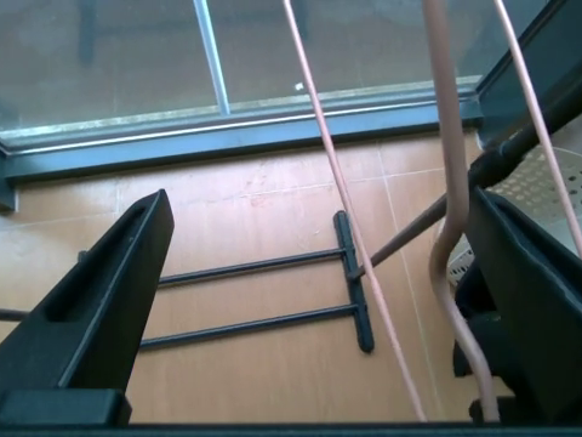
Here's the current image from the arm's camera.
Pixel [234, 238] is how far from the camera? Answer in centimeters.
117.9 cm.
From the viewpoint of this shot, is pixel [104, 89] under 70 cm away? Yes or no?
No.
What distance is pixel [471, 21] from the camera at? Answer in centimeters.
92.2 cm.
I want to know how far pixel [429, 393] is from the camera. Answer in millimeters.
1036 mm.
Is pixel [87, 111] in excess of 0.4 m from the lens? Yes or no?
Yes.
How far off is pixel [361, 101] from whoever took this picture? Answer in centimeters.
122.8 cm.
